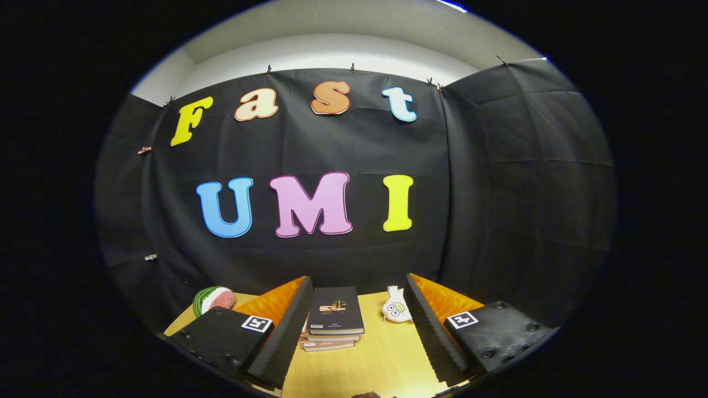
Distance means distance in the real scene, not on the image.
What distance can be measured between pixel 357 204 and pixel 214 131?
0.91m

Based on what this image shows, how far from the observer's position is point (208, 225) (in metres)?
0.70

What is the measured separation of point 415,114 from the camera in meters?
0.97

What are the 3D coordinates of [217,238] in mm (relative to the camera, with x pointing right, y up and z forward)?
(-724, -191, 714)

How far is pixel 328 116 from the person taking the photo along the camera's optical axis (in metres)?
0.82

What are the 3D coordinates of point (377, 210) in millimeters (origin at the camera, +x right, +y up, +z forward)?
(96, -25, 919)

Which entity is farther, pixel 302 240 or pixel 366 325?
pixel 302 240

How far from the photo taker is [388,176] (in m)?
0.93

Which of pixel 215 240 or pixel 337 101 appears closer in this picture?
pixel 215 240

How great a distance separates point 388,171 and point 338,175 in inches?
10.38

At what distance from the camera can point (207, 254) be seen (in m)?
0.69

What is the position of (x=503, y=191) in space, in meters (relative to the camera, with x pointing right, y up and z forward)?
(0.794, 0.092, 0.759)

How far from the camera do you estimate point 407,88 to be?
94.2cm

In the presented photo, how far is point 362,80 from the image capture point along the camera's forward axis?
0.85 meters

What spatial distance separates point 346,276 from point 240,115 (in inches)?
44.72

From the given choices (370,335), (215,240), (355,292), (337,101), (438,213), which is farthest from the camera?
(438,213)

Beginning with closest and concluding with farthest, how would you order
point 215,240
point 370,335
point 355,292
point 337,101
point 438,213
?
point 370,335, point 355,292, point 215,240, point 337,101, point 438,213

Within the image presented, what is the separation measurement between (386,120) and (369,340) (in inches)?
46.40

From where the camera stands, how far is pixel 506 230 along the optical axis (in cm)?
72.7

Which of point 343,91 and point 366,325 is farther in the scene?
point 343,91

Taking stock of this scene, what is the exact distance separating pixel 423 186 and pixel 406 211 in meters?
0.20

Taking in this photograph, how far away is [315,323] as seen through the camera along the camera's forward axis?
0.42m

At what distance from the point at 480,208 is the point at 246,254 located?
1308mm
